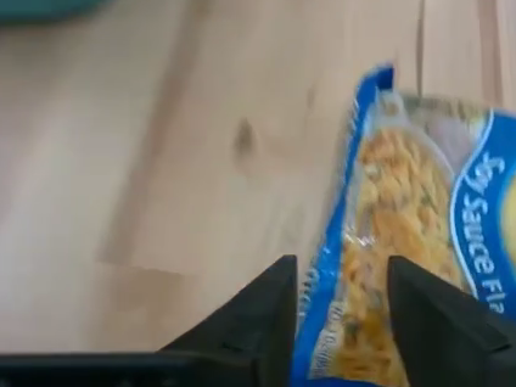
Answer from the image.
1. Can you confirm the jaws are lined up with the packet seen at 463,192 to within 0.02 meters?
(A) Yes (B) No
B
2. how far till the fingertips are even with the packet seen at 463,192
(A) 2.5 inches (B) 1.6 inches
B
